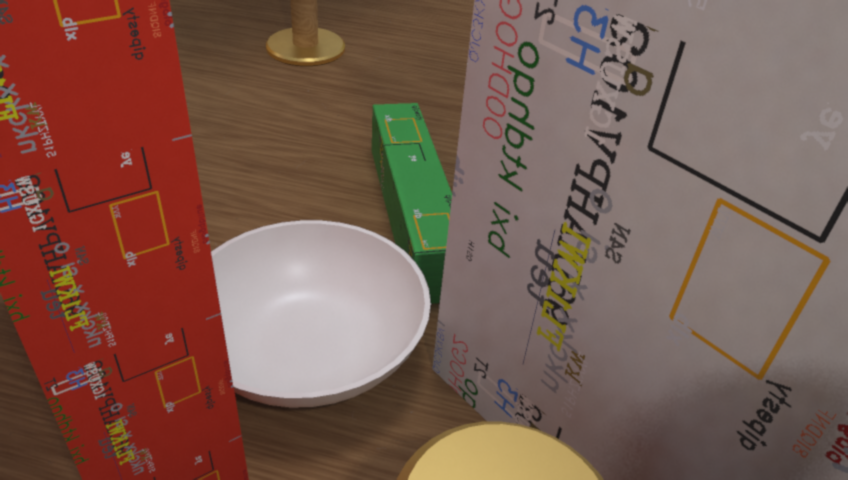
Please report the distance between the lens and the box at pixel (413,188).
~45.9 centimeters
Determine whether the bowl at pixel (316,311) is positioned at a distance of less than 100 centimeters from the camera.
yes
In this picture, how far from the camera is point (248,369)?
~38.3 centimeters
What is the range offset of point (422,176) behind point (227,334)?
~7.5 centimeters
I want the one farther from the camera, point (56,227) or point (470,330).
point (470,330)
Checking: how far is point (790,168) from my camera right now?
~19.4 centimeters
Measure the bowl at pixel (316,311) to point (832,46), straight line.
~31.1 centimeters
What's the camera depth reading for point (832,46)?
~17.5 centimeters
